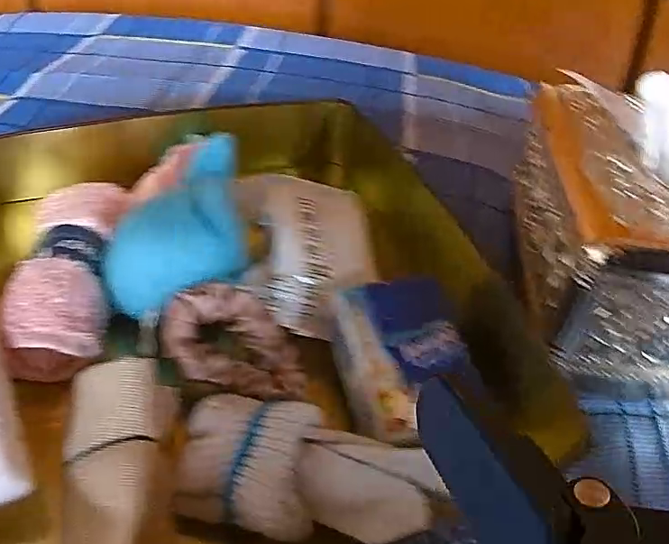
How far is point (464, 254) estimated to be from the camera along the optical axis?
0.880 feet

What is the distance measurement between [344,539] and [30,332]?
15.2 cm

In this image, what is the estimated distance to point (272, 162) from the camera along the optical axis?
0.376m

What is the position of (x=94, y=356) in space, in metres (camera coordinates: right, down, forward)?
(-0.102, 0.039, 0.224)

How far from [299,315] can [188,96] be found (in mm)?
269

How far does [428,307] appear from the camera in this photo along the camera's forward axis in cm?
25.2

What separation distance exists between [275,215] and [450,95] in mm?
301

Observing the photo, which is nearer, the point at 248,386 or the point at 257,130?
the point at 248,386

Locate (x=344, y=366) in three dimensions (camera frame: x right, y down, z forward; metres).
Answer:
(0.005, 0.041, 0.242)

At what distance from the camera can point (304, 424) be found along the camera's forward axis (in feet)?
0.633

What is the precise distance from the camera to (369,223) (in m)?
0.344

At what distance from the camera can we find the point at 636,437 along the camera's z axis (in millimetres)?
252

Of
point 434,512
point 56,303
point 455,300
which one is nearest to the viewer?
point 434,512

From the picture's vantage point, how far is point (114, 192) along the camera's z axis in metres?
0.281

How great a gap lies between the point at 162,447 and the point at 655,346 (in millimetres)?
224

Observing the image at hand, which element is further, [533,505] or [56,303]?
[56,303]

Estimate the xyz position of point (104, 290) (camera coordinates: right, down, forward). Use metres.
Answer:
(-0.104, 0.010, 0.238)

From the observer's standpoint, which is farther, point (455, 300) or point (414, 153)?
point (414, 153)

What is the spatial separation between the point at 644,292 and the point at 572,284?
1.38 inches

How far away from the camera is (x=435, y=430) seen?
11.0 centimetres

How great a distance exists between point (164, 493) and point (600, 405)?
0.720 feet

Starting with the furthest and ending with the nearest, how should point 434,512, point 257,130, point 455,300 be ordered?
point 257,130
point 455,300
point 434,512

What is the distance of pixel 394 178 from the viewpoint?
322 millimetres
